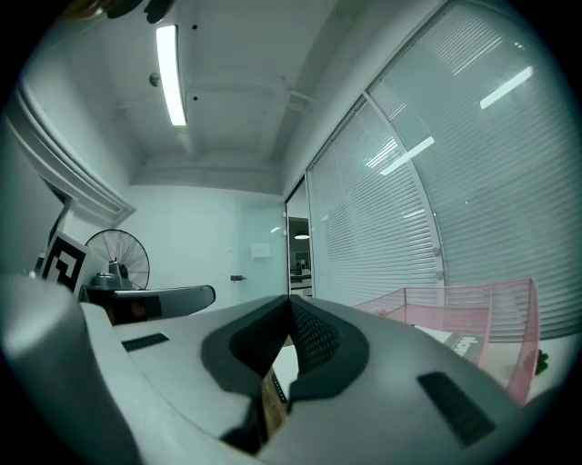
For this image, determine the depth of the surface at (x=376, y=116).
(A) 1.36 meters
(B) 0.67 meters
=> B
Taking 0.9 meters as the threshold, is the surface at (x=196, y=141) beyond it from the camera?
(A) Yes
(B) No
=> A
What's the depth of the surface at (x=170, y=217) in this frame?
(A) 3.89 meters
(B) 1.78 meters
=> B
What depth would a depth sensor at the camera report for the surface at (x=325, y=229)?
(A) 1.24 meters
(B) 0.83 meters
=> A
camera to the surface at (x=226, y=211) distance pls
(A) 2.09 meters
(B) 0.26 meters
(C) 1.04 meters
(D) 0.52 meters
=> A
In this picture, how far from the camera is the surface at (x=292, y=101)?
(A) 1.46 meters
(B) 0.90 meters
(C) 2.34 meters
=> A
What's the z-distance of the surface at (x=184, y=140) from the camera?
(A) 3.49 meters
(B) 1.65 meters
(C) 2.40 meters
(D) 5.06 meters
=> B
